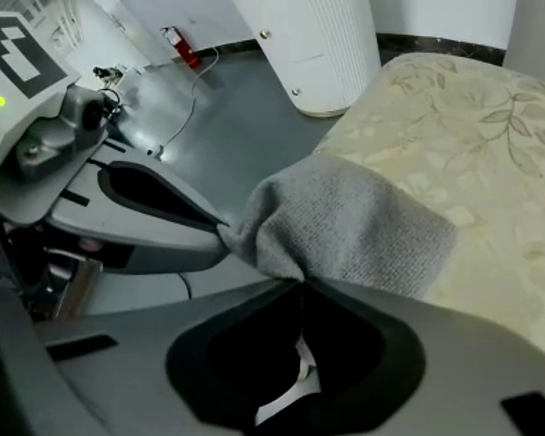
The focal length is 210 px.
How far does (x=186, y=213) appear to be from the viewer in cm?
14.2

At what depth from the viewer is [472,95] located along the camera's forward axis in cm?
9.4

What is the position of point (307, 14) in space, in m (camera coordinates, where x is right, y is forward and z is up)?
(0.072, 0.355, 0.491)

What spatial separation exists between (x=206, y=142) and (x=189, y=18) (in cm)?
121.6

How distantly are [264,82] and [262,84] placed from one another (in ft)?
0.058

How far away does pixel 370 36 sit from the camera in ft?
1.463

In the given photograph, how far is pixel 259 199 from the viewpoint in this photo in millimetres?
133

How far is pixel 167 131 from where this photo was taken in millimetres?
1375

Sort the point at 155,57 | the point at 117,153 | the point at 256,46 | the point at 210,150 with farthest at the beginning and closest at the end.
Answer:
the point at 155,57 > the point at 256,46 > the point at 210,150 > the point at 117,153

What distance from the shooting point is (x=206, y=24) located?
3.804ft

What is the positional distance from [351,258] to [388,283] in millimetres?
26

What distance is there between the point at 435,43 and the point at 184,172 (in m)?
1.310

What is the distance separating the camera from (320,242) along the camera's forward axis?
0.394ft

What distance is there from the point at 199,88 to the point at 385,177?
1741mm

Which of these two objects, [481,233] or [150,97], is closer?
[481,233]

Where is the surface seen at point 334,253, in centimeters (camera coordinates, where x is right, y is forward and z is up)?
(3.5, 11.9, -2.1)

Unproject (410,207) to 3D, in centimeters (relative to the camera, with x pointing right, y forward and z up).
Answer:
(8.6, 11.5, 0.3)

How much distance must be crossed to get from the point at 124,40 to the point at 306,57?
391.5 cm

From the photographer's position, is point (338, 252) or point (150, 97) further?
point (150, 97)

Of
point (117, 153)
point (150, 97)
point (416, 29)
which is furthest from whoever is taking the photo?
point (150, 97)

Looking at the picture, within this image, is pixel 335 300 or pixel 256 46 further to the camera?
pixel 256 46

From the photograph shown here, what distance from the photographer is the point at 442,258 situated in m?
0.102

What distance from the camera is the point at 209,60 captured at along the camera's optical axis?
62.25 inches
